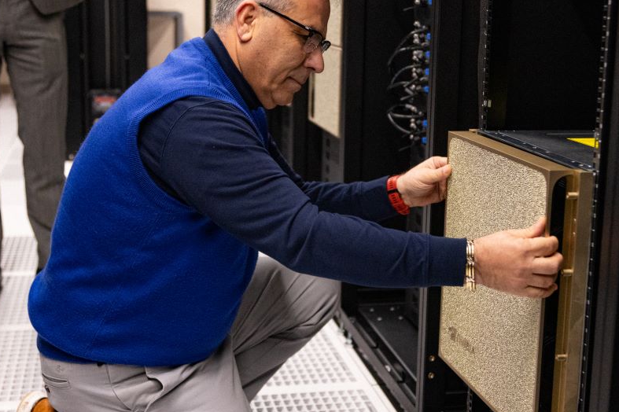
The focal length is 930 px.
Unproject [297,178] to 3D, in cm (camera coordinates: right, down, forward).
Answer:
(-3, -6, 213)

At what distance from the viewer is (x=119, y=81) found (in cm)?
573

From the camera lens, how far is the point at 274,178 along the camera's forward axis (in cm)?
161

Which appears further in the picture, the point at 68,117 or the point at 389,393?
the point at 68,117

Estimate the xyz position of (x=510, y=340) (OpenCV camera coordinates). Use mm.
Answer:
(351, 235, 1602)

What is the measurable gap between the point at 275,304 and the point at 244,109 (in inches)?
22.4

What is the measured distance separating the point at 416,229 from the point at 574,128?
90 centimetres

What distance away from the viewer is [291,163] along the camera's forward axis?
3768 mm

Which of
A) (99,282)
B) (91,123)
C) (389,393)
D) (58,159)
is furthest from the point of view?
(91,123)

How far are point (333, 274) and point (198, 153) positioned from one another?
31 cm

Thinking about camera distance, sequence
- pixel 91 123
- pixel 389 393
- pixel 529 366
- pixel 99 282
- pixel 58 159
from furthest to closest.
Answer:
pixel 91 123 → pixel 58 159 → pixel 389 393 → pixel 99 282 → pixel 529 366

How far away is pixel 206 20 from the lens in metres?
6.31

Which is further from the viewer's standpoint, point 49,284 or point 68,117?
point 68,117

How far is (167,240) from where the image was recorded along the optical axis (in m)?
1.76

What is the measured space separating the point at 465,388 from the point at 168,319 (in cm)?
83

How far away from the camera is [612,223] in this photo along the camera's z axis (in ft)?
4.23

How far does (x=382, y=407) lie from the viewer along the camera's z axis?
246 centimetres

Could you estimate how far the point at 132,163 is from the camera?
1.71m

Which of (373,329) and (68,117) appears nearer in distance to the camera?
(373,329)

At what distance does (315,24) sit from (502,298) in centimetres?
60

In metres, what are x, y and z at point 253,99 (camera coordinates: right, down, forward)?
(-0.11, -0.21, 1.82)

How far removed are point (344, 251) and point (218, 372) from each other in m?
0.49

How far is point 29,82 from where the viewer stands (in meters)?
3.19
